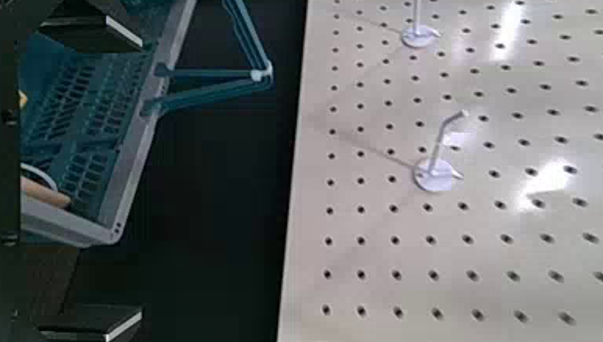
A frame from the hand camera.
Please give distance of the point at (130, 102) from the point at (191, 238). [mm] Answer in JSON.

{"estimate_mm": 149}

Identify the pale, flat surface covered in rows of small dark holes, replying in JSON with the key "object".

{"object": "pegboard"}

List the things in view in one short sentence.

A teal and grey basket with a handle, a white pegboard with two white hooks, and the dark jaws of a gripper are in view.

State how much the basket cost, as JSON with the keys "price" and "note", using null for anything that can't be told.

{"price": null, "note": "The photo doesn't show what the basket cost."}

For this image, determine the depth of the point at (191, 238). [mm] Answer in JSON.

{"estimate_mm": 361}

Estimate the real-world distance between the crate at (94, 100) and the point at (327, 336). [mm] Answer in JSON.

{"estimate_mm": 313}

